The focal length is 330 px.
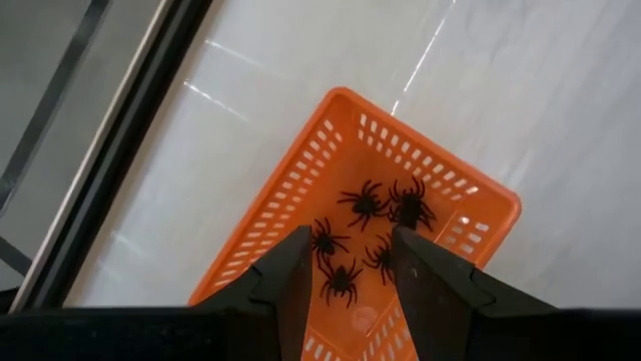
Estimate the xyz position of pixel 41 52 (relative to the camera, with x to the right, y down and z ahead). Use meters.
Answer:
(-1.114, -0.519, 1.269)

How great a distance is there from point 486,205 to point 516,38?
12.0 cm

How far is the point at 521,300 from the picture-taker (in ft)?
0.200

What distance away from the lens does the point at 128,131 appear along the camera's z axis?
0.241 metres

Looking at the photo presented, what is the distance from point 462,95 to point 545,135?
5.7 centimetres

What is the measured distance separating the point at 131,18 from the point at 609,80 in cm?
145.7

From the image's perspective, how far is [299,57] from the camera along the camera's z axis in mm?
234

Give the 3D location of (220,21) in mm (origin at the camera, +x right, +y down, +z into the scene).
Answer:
(-78, -124, 245)

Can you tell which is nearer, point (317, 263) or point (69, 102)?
point (317, 263)

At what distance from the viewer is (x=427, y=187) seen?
0.676 ft

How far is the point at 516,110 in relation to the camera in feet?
0.682

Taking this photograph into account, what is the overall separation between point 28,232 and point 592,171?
168.0 cm

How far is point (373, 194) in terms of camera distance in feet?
0.708

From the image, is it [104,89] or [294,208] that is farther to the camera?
[104,89]

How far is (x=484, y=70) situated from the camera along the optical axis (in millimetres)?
212

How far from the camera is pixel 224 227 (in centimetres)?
23.8

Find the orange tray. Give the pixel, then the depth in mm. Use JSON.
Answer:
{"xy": [290, 196], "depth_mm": 204}

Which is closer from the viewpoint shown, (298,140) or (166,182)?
(298,140)
